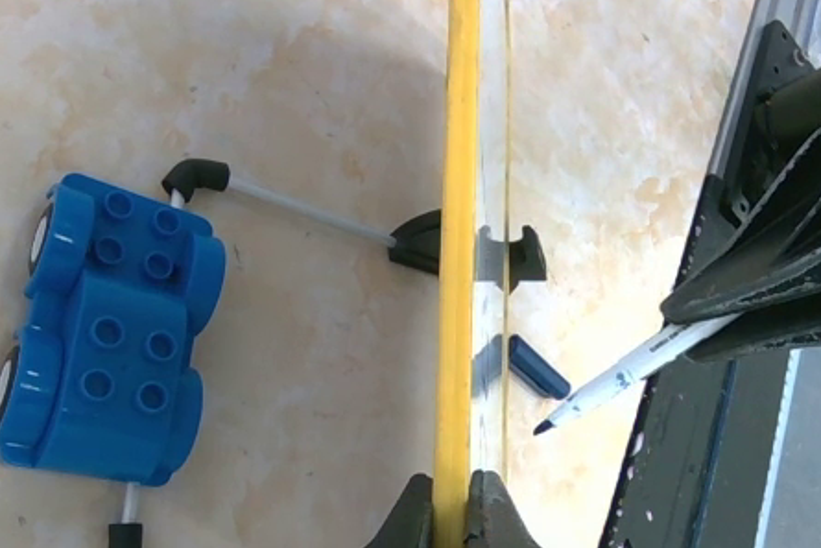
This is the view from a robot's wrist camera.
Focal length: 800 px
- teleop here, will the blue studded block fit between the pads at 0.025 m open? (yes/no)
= no
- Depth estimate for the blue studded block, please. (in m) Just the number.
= 0.233
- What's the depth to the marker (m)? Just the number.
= 0.251
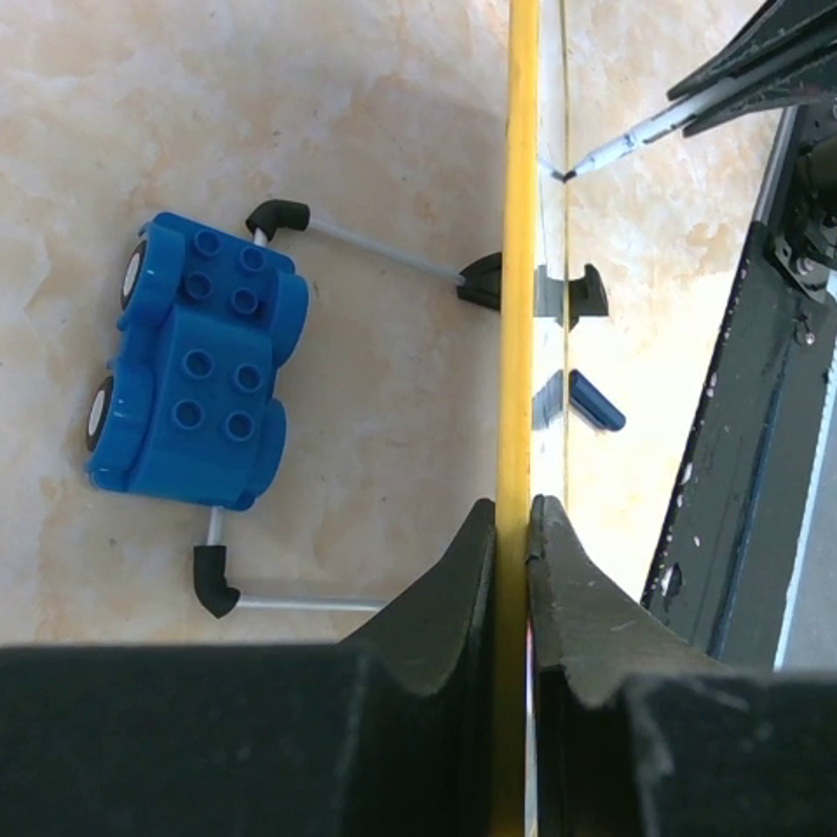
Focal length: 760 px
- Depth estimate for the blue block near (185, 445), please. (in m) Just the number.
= 0.230
